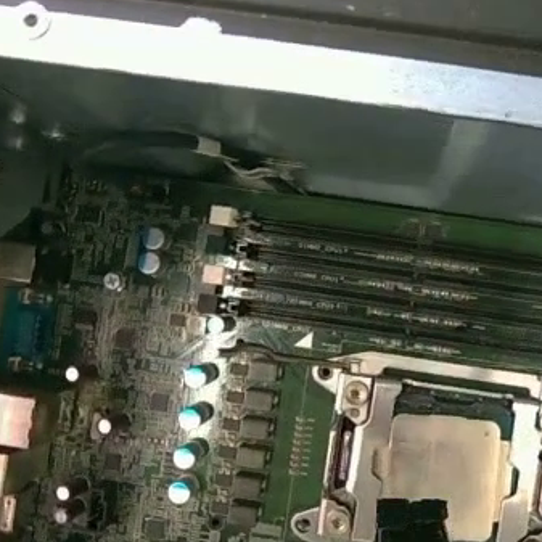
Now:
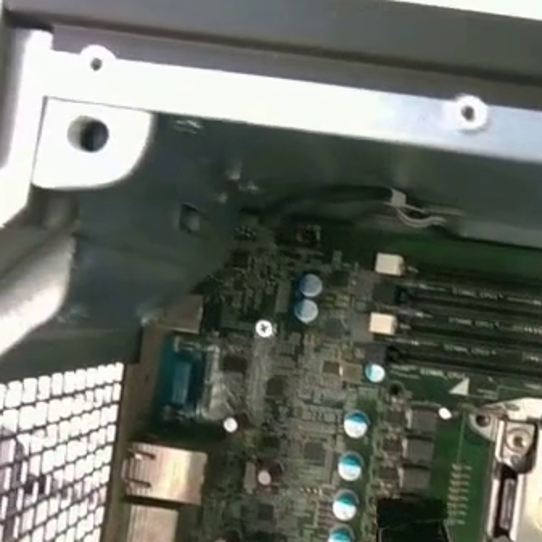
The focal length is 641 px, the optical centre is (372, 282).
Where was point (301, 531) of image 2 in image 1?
[148, 481]
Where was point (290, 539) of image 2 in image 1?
[137, 488]
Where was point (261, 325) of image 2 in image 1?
[109, 278]
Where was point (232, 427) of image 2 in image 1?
[73, 376]
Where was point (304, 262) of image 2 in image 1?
[153, 217]
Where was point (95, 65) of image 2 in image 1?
out of view
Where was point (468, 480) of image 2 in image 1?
[311, 432]
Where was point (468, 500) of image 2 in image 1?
[311, 452]
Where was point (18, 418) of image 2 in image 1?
out of view
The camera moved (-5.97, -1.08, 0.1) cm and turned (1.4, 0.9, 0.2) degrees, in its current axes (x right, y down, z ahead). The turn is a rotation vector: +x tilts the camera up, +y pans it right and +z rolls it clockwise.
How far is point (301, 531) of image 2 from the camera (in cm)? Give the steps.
Match in image 1: (148, 481)
Lens distortion: small
Without the rotation = (148, 481) rotated by (-1.4, -0.9, -0.2) degrees = (136, 500)
Shift in x = 136 - 301 = -165 px
Pixels from centre = 136 - 372 = -236 px
Depth = (focal length * move right - pixels from centre * move ahead) / shift = (641 * (-5.97) - (-236) * 0.1) / (-165) = (-3826.77 - (-23.6)) / (-165) = -3803.17 / (-165) = 23.0 cm
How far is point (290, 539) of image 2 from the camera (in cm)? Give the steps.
Match in image 1: (137, 488)
Lens distortion: small
Without the rotation = (137, 488) rotated by (-1.4, -0.9, -0.2) degrees = (124, 508)
Shift in x = 124 - 290 = -166 px
Pixels from centre = 124 - 372 = -248 px
Depth = (focal length * move right - pixels from centre * move ahead) / shift = (641 * (-5.97) - (-248) * 0.1) / (-166) = (-3826.77 - (-24.8)) / (-166) = -3801.97 / (-166) = 22.9 cm
